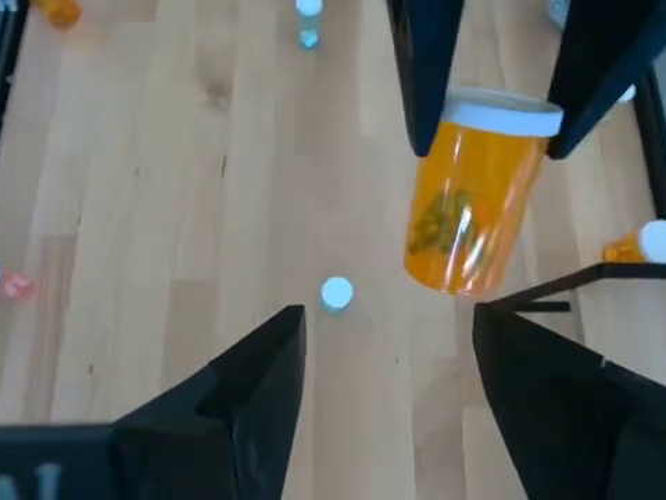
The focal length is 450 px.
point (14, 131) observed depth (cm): 47.9
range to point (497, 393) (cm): 9.1
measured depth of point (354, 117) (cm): 50.2
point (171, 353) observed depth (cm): 42.7
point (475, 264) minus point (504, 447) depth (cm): -25.6
